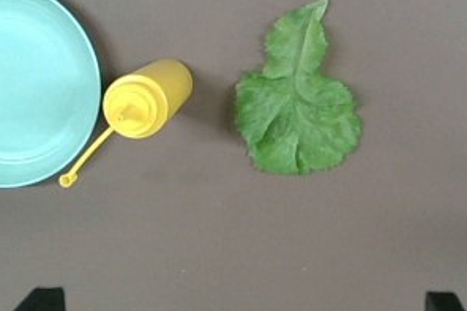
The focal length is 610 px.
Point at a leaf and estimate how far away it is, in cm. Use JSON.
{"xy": [295, 119], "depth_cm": 57.7}
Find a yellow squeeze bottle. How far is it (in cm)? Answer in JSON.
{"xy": [145, 97], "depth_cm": 43.7}
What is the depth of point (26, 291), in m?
0.623
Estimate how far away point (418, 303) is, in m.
0.615
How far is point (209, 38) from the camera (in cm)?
58.2
